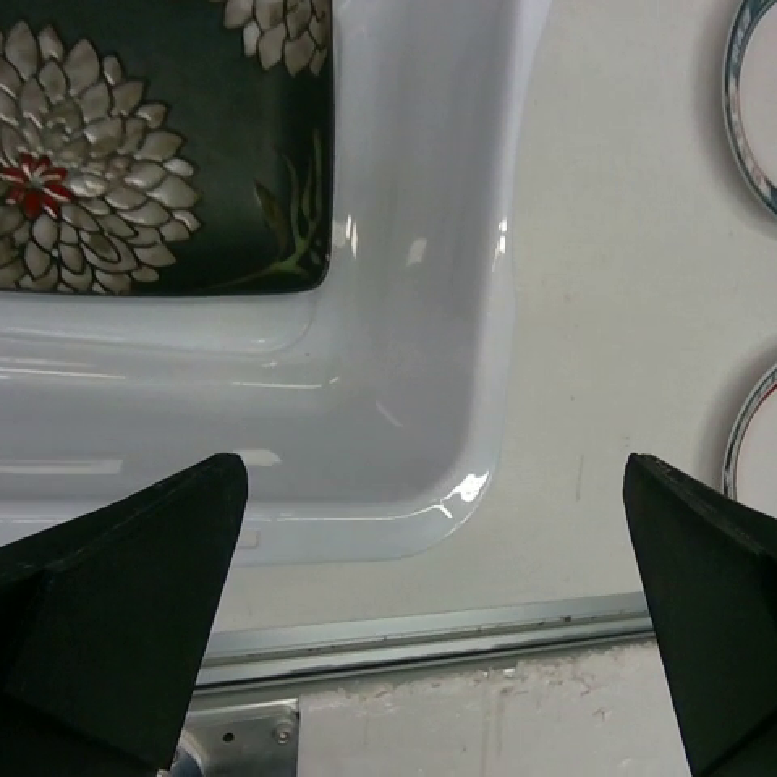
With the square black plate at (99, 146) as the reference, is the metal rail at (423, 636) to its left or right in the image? right
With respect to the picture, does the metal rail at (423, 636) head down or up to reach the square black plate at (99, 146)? up
